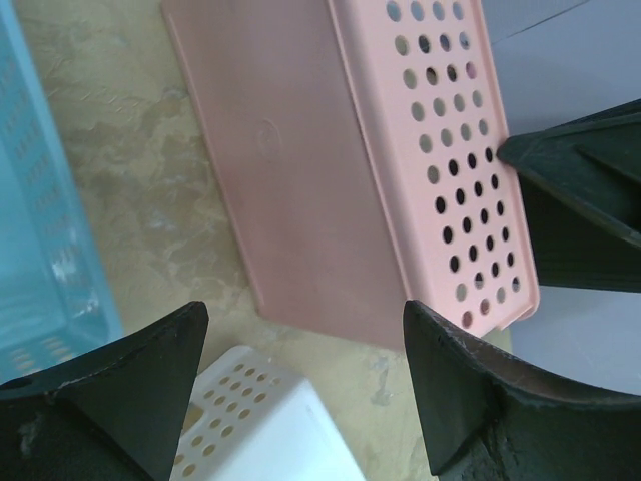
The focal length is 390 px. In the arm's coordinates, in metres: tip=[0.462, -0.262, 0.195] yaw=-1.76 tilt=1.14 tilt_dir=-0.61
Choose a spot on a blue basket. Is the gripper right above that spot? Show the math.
Blue basket: pixel (58, 315)
Going straight down, the gripper lands at: (147, 304)
Offset right in the image ~ -0.054 m
Offset up in the image ~ -0.007 m
Image right, in the arm's axes = (cos(yaw), sin(yaw)) = (cos(-1.76), sin(-1.76)) = (-0.188, -0.982)
Image up, in the arm's axes = (-sin(yaw), cos(yaw)) = (0.982, -0.188)
Move = offset right * image right + offset up * image up = -0.054 * (-0.188, -0.982) + (-0.007) * (0.982, -0.188) = (0.003, 0.054) m
Goal = tip + move = (0.462, -0.262) + (0.003, 0.054) = (0.465, -0.208) m
Distance to move = sqrt(0.003**2 + 0.054**2) = 0.054 m
Lined up (within 0.02 m)? 0.054 >= 0.02, so no
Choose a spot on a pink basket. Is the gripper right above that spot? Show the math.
Pink basket: pixel (353, 119)
Going straight down, the gripper lands at: (147, 304)
Offset right in the image ~ 0.028 m
Offset up in the image ~ 0.086 m
Image right, in the arm's axes = (cos(yaw), sin(yaw)) = (cos(-1.76), sin(-1.76)) = (-0.188, -0.982)
Image up, in the arm's axes = (-sin(yaw), cos(yaw)) = (0.982, -0.188)
Move = offset right * image right + offset up * image up = 0.028 * (-0.188, -0.982) + 0.086 * (0.982, -0.188) = (0.079, -0.044) m
Goal = tip + move = (0.462, -0.262) + (0.079, -0.044) = (0.541, -0.306) m
Distance to move = sqrt(0.079**2 + (-0.044)**2) = 0.090 m
Lined up (within 0.02 m)? 0.090 >= 0.02, so no
